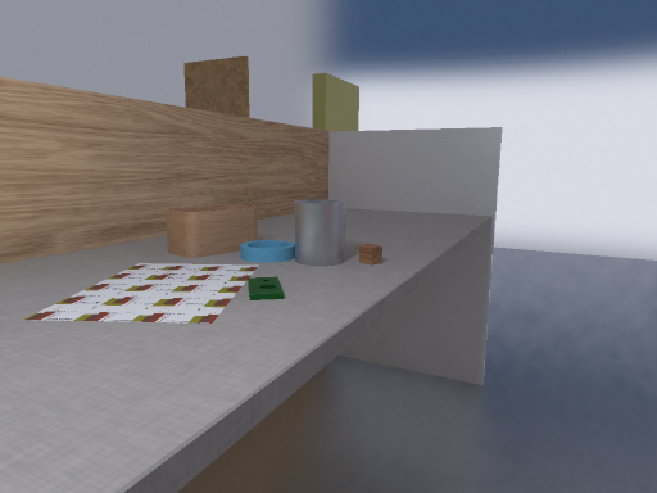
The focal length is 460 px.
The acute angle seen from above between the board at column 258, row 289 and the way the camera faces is 12 degrees.
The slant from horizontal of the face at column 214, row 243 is 90 degrees.
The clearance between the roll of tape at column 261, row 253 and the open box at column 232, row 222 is 4 centimetres.
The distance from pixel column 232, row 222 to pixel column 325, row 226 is 22 centimetres.
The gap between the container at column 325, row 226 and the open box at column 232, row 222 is 14 centimetres.
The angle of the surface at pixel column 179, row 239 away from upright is 0 degrees.
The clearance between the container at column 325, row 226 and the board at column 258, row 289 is 12 centimetres.
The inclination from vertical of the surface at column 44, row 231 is 0 degrees.
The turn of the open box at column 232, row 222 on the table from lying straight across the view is 49 degrees.
